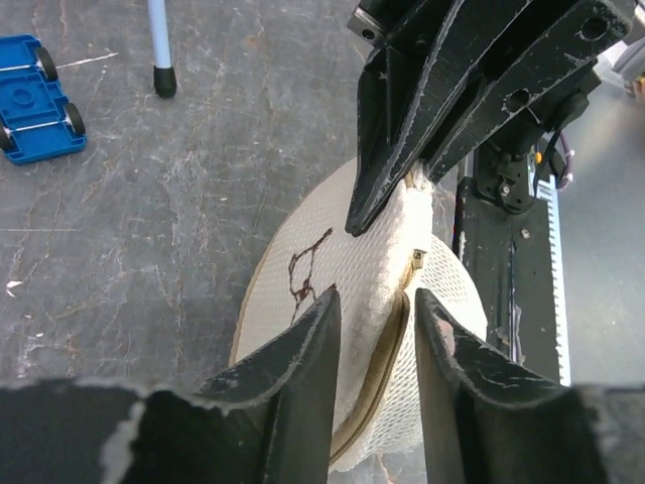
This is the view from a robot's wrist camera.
How far ahead of the fingertips, along the gripper's axis, is the blue toy car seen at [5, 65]? (in centimetres)
Answer:
24.0 cm
Should the end effector go left or right so it's aligned with the blue toy car?
Answer:
left
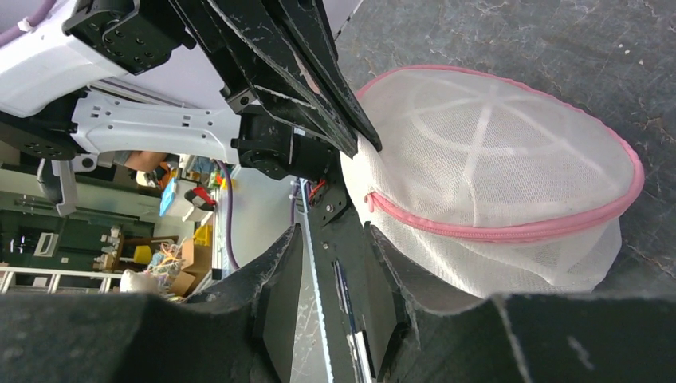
How far ahead of the fingertips, along the gripper's axis, is the laundry bag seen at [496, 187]? (in centimetres)
Answer:
1.6 cm
Should the end effector go left or right so it's aligned with the laundry bag?
Answer:
right
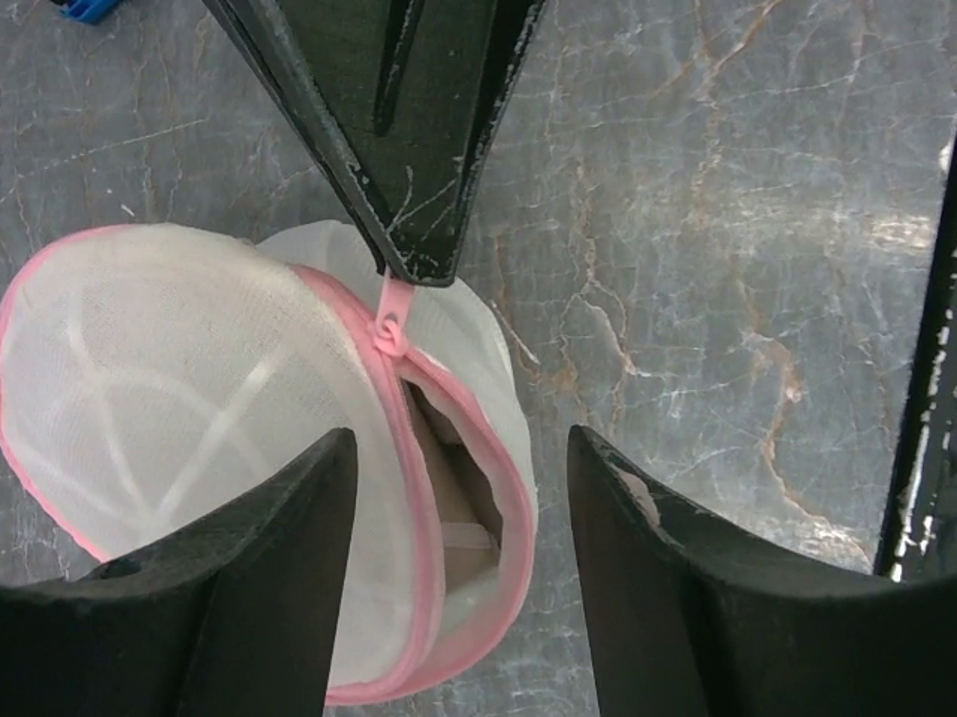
How far ahead of the fingertips, along the gripper's axis, is the laundry bag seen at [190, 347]? (in centimetres)
Answer:
2.5 cm
Should the end effector go left or right so it's aligned with the laundry bag?
Answer:
left
